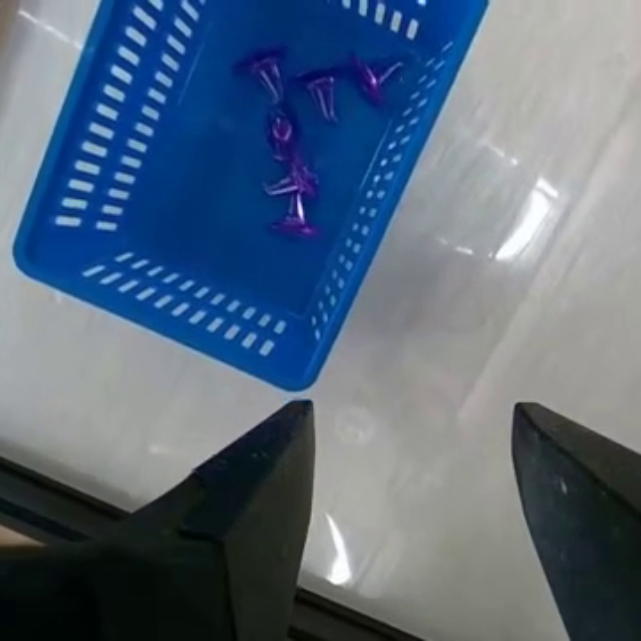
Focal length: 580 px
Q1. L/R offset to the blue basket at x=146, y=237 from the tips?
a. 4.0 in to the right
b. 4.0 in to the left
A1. b

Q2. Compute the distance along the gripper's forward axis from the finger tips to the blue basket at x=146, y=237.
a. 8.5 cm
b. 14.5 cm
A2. b

